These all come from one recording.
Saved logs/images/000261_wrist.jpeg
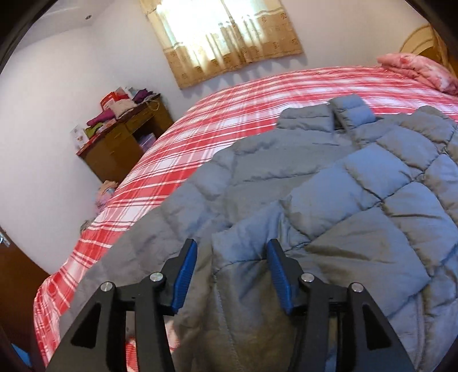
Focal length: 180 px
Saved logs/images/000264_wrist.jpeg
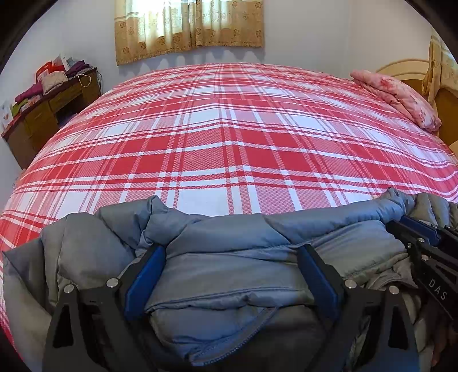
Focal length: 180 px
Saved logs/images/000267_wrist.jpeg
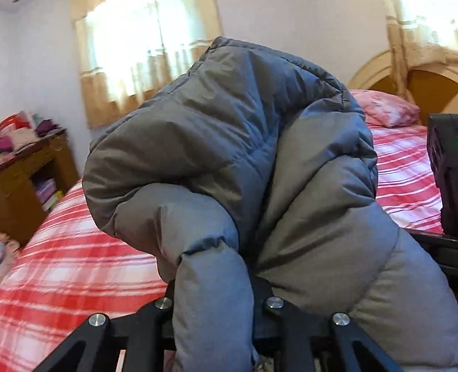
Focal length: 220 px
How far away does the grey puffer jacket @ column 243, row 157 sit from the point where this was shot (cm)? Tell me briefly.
Roughly 11 centimetres from the viewpoint.

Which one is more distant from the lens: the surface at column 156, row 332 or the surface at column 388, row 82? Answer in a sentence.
The surface at column 388, row 82 is deeper.

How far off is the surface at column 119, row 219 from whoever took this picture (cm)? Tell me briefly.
10 centimetres, roughly.

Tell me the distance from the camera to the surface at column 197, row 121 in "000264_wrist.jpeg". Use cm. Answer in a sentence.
The surface at column 197, row 121 in "000264_wrist.jpeg" sits about 23 centimetres away.

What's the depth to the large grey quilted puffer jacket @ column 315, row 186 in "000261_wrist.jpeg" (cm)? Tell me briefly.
Maybe 13 centimetres.

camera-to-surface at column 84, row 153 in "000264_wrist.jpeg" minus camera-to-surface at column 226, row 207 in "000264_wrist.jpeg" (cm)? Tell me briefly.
Roughly 6 centimetres farther from the camera.

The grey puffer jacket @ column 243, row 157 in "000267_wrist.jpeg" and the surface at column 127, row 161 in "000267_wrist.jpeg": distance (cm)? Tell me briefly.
Around 6 centimetres.

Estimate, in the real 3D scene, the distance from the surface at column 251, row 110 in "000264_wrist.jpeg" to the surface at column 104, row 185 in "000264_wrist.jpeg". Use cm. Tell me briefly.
Roughly 23 centimetres in a straight line.

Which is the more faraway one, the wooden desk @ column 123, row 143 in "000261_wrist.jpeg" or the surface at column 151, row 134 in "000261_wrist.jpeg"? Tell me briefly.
Farther: the surface at column 151, row 134 in "000261_wrist.jpeg"

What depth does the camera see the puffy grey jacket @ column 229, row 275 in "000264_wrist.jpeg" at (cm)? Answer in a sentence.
I'd estimate 9 centimetres.

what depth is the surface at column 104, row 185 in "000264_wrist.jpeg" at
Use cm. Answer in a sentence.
I'd estimate 15 centimetres.

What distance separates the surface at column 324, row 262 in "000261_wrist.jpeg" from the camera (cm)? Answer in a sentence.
I'd say 10 centimetres.

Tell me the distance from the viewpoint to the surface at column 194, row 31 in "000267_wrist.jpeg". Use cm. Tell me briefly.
Somewhere near 155 centimetres.

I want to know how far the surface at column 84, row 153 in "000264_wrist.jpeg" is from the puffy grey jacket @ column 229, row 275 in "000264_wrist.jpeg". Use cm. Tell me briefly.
roughly 27 centimetres

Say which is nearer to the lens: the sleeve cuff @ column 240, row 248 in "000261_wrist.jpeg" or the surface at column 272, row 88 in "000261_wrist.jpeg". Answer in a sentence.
That's the sleeve cuff @ column 240, row 248 in "000261_wrist.jpeg".

